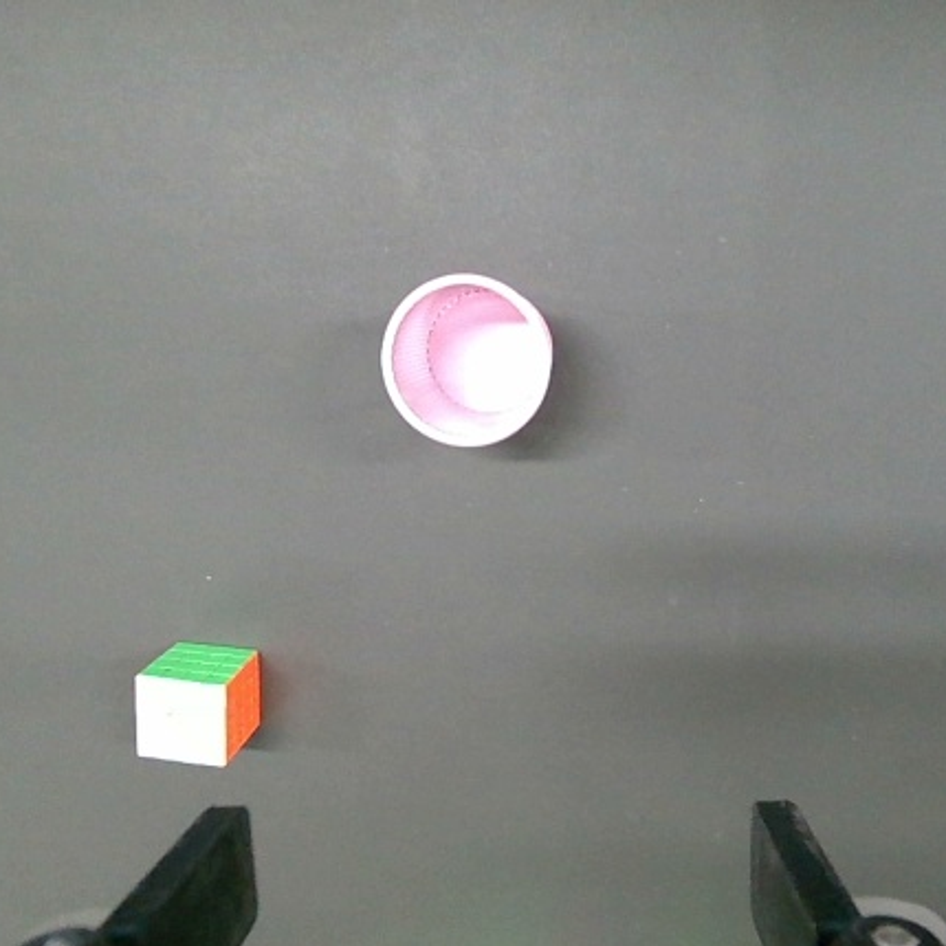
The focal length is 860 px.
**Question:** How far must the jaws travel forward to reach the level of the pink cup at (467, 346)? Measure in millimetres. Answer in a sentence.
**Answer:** The pink cup at (467, 346) lies ahead of the gripper tips, along the gripper axis, by 391 millimetres.

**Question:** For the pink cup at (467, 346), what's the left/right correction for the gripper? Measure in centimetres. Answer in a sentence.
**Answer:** The lateral move that lines the hand up with the pink cup at (467, 346) is 4.8 centimetres left.

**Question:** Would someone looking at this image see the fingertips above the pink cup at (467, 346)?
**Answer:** No.

